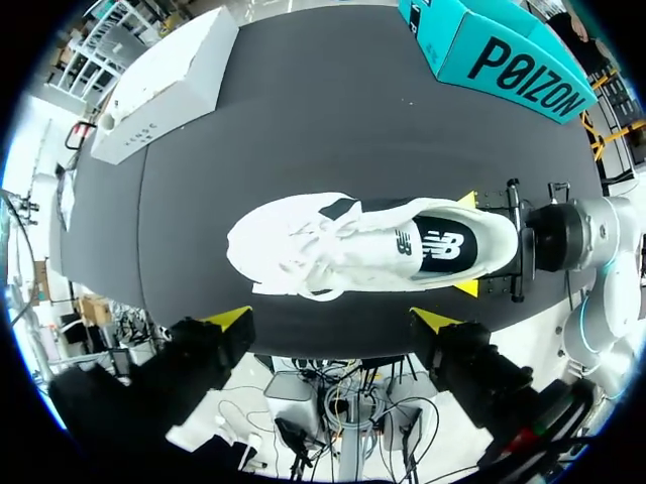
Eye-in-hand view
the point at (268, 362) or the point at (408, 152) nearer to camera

That would be the point at (408, 152).

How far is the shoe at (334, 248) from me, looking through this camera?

The camera is 17.2 cm from the shoe at (334, 248).

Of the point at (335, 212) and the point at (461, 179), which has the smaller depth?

The closer one is the point at (335, 212).

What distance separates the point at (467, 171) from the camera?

Roughly 24.1 cm from the viewpoint.

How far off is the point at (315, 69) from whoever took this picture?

26.7 cm.

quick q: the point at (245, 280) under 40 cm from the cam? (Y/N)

Y

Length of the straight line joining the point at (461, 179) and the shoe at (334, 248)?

My estimate is 21.1 cm.

